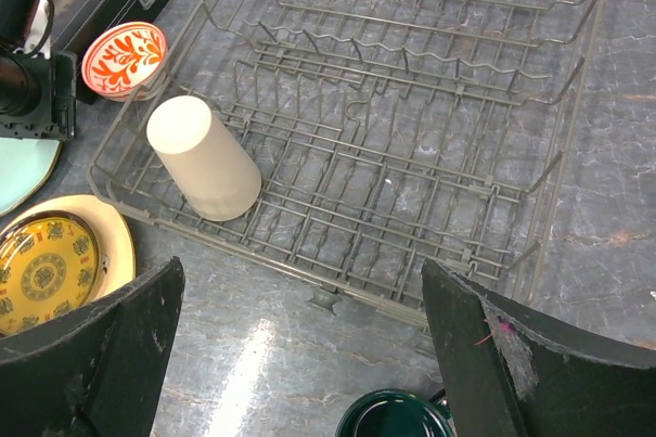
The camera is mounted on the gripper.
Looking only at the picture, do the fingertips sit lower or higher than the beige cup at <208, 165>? lower
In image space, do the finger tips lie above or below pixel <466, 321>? above
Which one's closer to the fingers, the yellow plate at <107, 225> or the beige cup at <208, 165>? the beige cup
